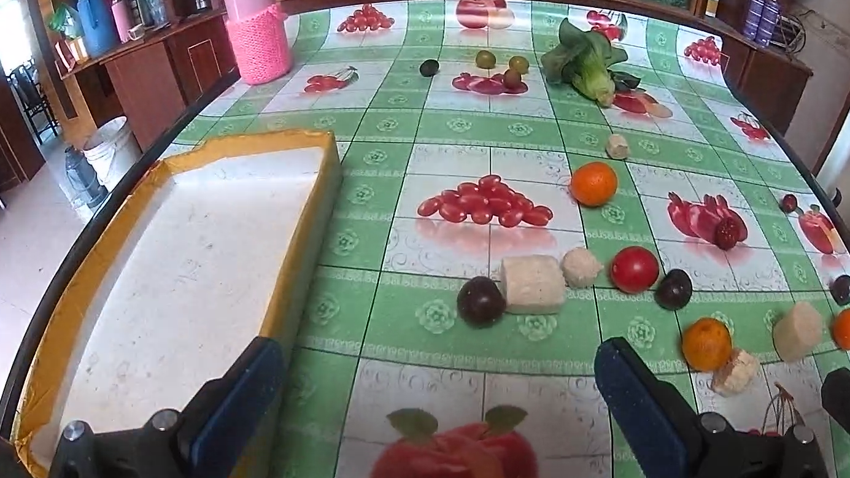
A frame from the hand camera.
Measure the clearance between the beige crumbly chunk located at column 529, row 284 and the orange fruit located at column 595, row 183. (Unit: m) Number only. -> 0.079
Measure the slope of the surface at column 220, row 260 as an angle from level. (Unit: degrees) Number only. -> 1
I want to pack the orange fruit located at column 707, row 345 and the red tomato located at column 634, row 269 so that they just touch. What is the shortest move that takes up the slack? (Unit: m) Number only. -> 0.039
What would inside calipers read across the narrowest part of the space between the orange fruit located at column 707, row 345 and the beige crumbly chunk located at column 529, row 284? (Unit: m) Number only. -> 0.078
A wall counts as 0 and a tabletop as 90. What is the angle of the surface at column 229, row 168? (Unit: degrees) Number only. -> 8
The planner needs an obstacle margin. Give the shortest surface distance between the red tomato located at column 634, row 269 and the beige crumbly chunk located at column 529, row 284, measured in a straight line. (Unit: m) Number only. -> 0.041
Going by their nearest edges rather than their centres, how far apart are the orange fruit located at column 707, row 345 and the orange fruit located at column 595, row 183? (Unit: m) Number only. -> 0.112
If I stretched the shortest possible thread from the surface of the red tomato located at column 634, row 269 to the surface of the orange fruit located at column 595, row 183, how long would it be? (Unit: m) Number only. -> 0.053
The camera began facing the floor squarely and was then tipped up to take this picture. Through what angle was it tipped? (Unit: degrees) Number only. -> 42
